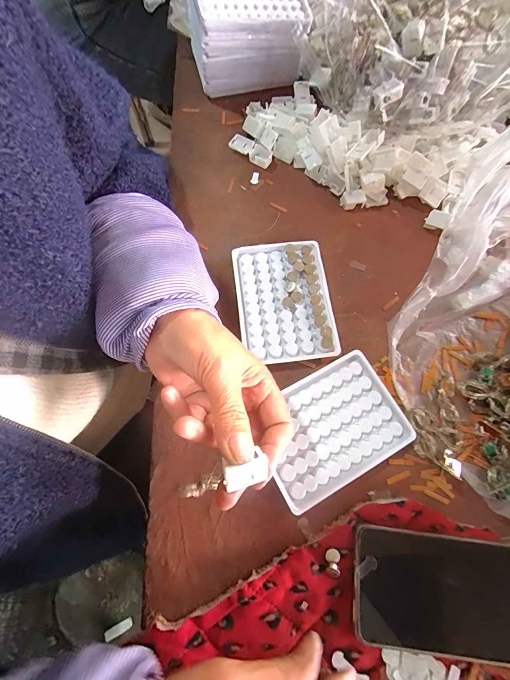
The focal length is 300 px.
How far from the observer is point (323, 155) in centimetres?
35.1

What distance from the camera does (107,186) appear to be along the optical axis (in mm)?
280

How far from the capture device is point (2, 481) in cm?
19.5

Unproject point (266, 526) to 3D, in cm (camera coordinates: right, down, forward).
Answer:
(1.0, 15.9, 25.6)

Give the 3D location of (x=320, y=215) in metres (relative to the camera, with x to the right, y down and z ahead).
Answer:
(0.077, -0.149, 0.356)

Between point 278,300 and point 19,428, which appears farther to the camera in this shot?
point 278,300

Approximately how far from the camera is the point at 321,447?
0.266 metres

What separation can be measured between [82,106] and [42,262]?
0.474ft

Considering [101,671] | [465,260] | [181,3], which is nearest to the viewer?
[101,671]

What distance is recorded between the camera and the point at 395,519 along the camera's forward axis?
248 millimetres

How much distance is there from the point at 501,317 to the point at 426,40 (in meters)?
0.310

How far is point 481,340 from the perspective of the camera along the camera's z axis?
312 millimetres

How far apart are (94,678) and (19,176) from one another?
0.288 metres

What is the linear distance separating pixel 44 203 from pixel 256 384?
178 millimetres

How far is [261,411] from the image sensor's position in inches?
8.77

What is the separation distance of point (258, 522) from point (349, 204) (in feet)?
1.134

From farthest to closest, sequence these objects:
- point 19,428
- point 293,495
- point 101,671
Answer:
point 293,495
point 19,428
point 101,671

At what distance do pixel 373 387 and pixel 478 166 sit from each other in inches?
9.20

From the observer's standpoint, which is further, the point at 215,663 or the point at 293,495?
the point at 293,495

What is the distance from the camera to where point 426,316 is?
1.018ft

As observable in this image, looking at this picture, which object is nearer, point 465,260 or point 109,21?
point 465,260

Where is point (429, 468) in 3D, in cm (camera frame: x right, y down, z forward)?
(15.8, 11.6, 27.1)

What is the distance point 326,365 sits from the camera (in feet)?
0.966
